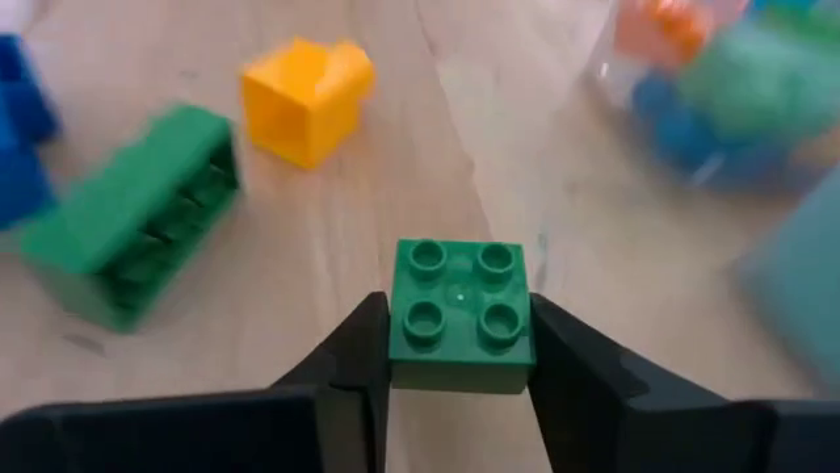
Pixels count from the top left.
[request] Ignore everything else; how wide is the yellow plastic brick at pixel [306, 97]? Give it in meters. A rough figure will do.
[reply] 0.05
[request] Say how far the yellow plastic brick at pixel [306, 97] is from the long green plastic brick at pixel [130, 214]. Give it in meters. A rough figure will do.
[reply] 0.07
[request] What's the z-distance of the small green four-stud plastic brick at pixel [462, 315] from the camera? Give it in meters. A rough figure will do.
[reply] 0.09
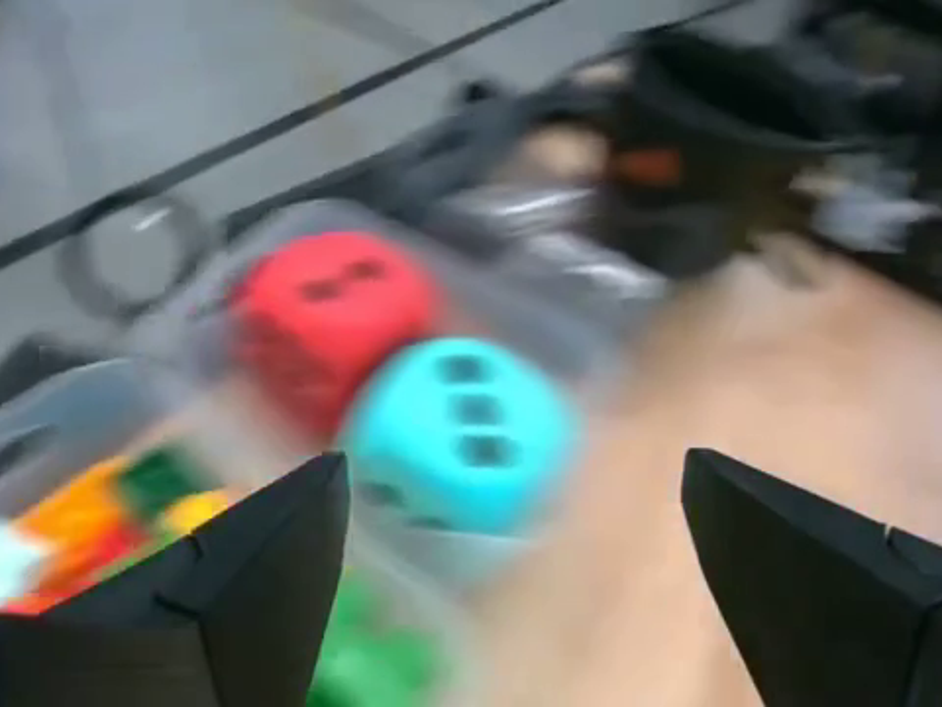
[request] Ignore everything else; how wide is the red die at pixel [330, 313]? Give it in meters. A rough figure will do.
[reply] 0.10
[request] Say how far the teal die at pixel [456, 433] is from the red die at pixel [330, 313]. Give it in meters. A rough figure will do.
[reply] 0.08
[request] What's the z-distance of the teal die at pixel [456, 433] from the camera? Give it in meters. A rough figure will do.
[reply] 0.26
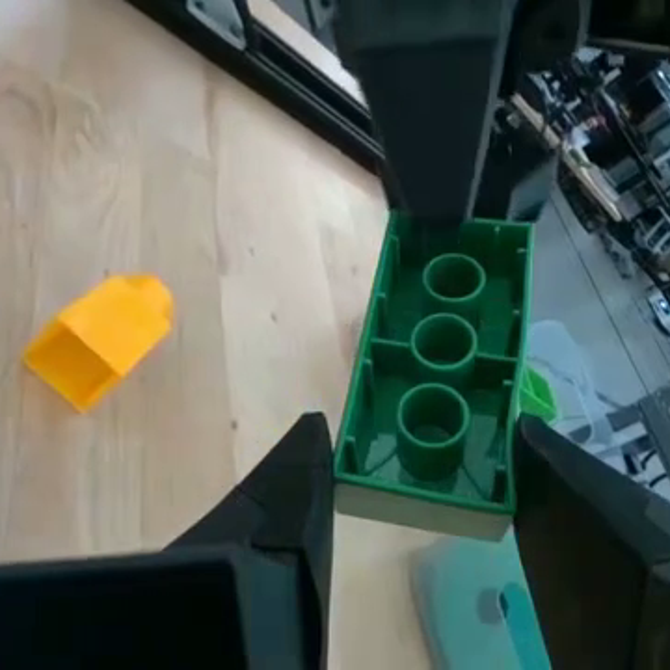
[request] Ignore everything else; how wide is the yellow brick? Give it in meters. A rough figure will do.
[reply] 0.03
[request] What's the z-distance of the yellow brick from the camera? Give it in meters. A rough figure will do.
[reply] 0.22
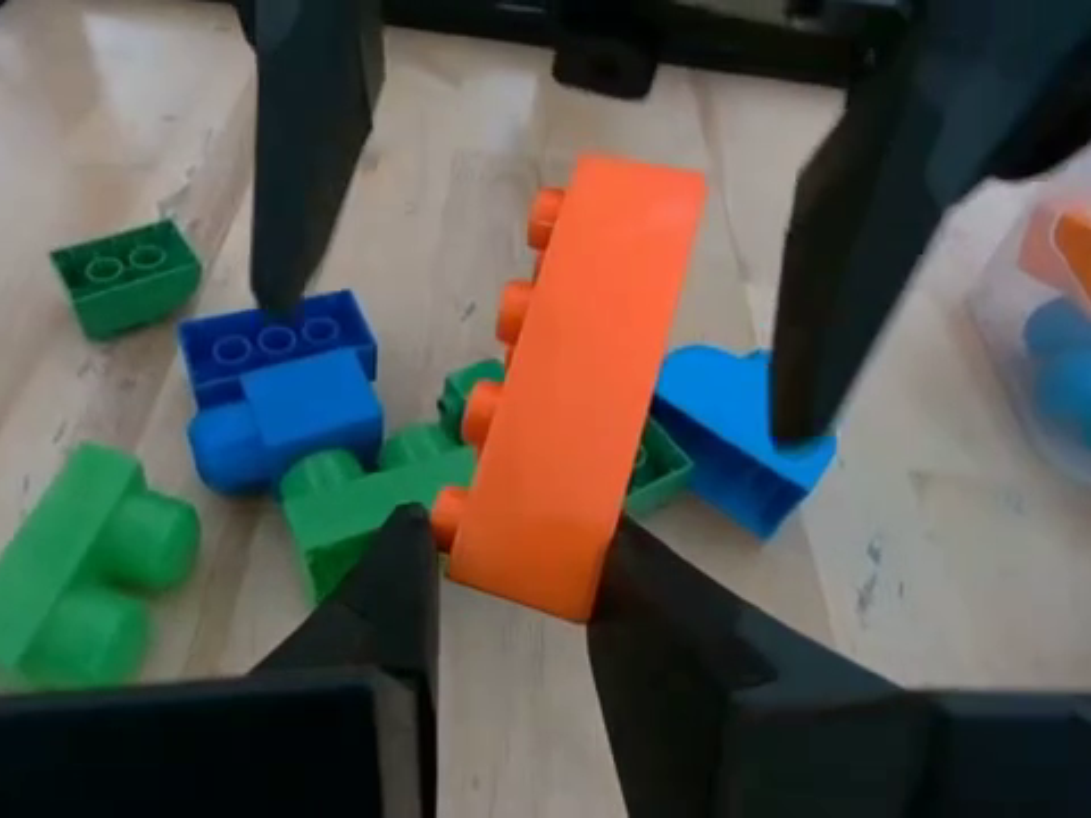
[request] Ignore everything else; how wide is the orange brick? Give it in meters. A rough figure will do.
[reply] 0.02
[request] What's the z-distance of the orange brick from the camera? Give it in meters. A rough figure will do.
[reply] 0.10
